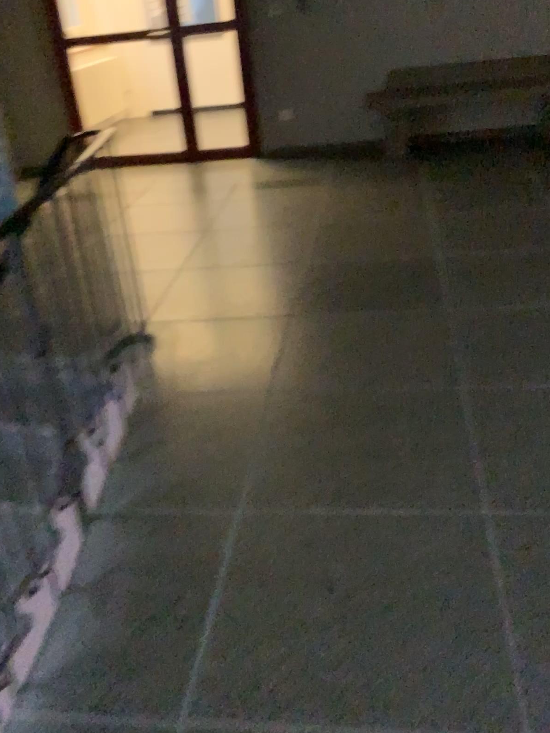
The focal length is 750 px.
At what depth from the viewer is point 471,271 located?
3.58m

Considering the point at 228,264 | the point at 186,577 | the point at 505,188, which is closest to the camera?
the point at 186,577

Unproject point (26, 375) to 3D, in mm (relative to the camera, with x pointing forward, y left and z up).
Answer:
(3292, 1098, -40)

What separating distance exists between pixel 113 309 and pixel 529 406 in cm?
170

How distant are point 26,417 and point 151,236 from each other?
1.82m

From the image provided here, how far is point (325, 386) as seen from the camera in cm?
276

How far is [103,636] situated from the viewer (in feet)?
5.94

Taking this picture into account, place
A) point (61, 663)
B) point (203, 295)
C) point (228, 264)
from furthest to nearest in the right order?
point (228, 264), point (203, 295), point (61, 663)

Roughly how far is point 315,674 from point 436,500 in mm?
663

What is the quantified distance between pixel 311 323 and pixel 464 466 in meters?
1.18

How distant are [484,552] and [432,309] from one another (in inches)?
59.6

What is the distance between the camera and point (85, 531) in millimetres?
2171

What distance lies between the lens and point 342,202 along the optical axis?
4903 mm

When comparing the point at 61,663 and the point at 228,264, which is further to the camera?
the point at 228,264

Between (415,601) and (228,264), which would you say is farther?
(228,264)

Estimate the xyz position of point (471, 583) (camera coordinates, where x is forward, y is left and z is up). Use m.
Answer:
(1.84, -0.47, -0.52)

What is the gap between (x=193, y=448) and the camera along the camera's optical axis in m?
2.49

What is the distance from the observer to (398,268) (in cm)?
372

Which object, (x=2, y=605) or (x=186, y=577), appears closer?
(x=186, y=577)

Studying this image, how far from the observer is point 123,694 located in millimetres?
1656

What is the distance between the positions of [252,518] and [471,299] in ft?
5.45

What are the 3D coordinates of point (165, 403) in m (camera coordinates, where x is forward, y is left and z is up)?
(2.78, 0.41, -0.14)

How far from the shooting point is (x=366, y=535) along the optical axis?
2.02 metres
